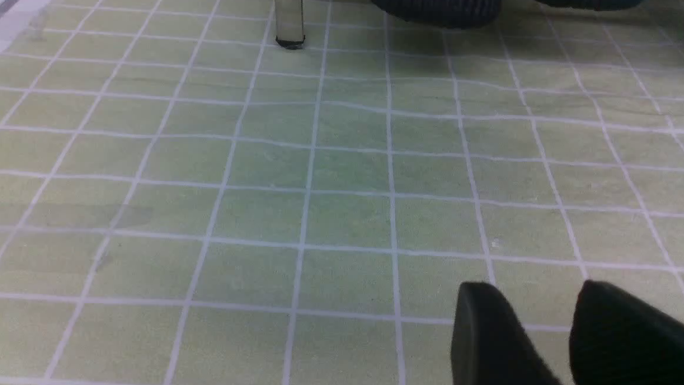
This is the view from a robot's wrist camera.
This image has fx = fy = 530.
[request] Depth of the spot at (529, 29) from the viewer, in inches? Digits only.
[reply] 17.9
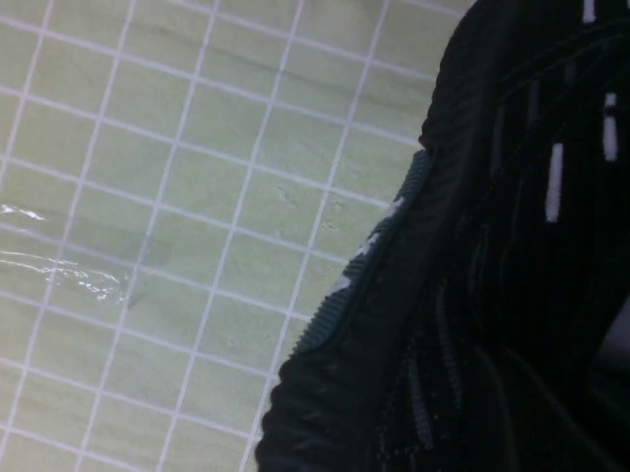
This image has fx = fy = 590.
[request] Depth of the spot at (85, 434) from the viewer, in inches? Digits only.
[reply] 14.0
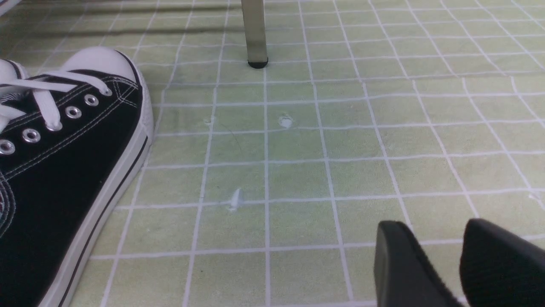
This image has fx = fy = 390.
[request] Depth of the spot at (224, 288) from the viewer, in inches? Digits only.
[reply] 9.2
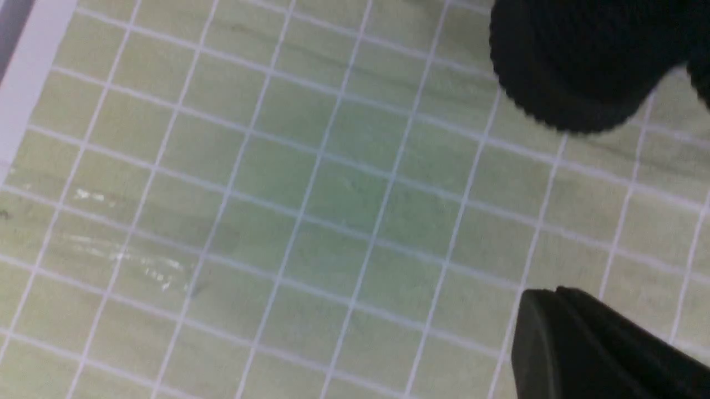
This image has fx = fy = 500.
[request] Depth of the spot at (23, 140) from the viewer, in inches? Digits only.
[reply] 12.7
